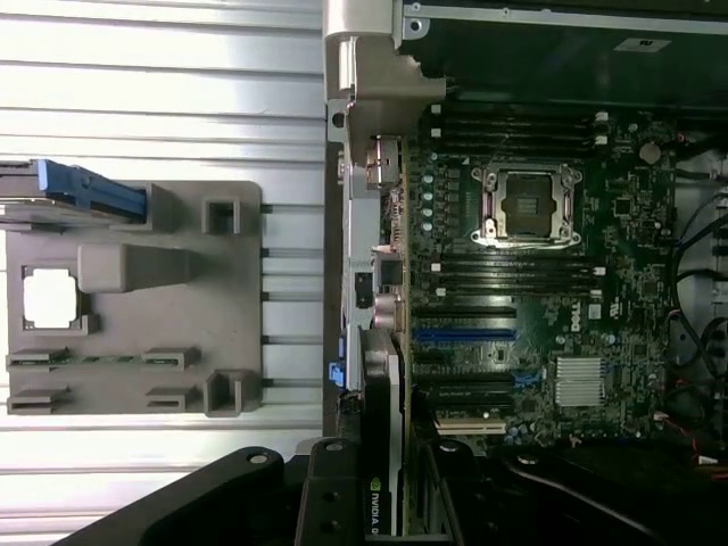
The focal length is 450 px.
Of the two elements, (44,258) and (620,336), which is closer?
(44,258)

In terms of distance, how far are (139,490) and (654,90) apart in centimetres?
56.6

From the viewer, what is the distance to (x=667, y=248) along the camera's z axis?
0.41 m

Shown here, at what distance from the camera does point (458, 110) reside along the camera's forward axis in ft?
1.29

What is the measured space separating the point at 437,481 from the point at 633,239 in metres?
0.40

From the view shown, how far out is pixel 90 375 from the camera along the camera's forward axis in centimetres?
39.5

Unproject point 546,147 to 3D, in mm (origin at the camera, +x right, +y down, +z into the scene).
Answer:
(164, -117, 399)

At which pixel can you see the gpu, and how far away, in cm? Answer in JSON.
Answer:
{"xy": [386, 393], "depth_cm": 13.5}

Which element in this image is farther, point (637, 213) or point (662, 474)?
point (637, 213)

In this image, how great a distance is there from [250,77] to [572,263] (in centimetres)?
33.6

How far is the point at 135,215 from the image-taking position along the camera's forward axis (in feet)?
1.15

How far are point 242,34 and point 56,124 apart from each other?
0.606 ft

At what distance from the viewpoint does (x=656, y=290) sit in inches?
16.26

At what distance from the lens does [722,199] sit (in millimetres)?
421

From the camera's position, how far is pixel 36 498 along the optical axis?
403 mm

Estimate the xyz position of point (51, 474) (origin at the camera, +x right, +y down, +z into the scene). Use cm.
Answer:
(-28.4, 17.9, 40.4)

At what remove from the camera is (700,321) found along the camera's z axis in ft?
1.42
